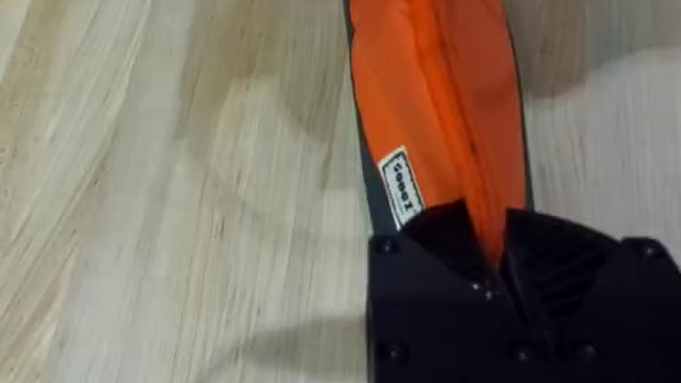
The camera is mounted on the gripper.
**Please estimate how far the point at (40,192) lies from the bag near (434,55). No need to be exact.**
They're about 10 inches apart.

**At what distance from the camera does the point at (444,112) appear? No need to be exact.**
I'd estimate 8 inches.

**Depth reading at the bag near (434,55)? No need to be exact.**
Maybe 8 inches.

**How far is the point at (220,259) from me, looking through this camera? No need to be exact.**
I'd say 11 inches.

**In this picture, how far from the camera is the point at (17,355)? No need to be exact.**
That's 12 inches.

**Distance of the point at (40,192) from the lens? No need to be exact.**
I'd say 13 inches.

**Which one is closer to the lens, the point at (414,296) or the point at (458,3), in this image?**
I'd say the point at (414,296).

